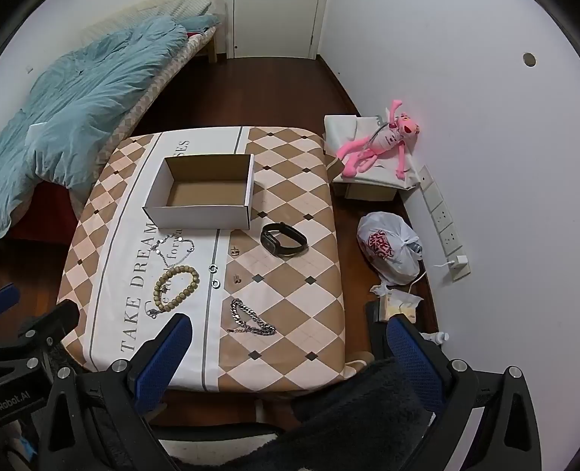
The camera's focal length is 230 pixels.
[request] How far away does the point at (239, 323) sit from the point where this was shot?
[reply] about 0.323 m
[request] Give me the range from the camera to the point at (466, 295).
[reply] about 0.570 m
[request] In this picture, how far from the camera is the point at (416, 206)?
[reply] about 0.856 m
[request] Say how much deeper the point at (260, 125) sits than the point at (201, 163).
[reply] about 0.861 m
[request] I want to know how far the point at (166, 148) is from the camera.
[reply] about 0.495 m
